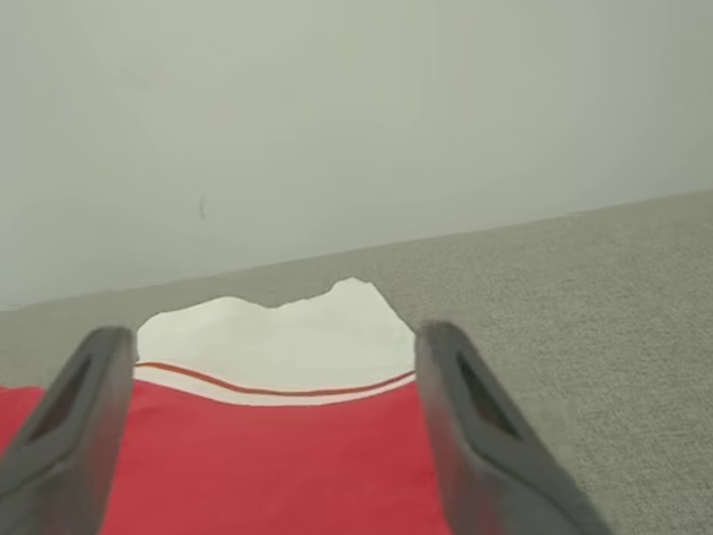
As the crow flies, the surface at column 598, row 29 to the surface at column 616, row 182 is 12.5 cm.
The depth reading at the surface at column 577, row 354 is 31.7 cm.
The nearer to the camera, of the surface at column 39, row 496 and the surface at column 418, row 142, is the surface at column 39, row 496.
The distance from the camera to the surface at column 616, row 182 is 61.9 cm.
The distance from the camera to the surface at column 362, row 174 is 61.5 cm.
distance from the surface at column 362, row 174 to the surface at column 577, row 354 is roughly 33.4 cm
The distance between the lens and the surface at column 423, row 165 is 61.2 cm.
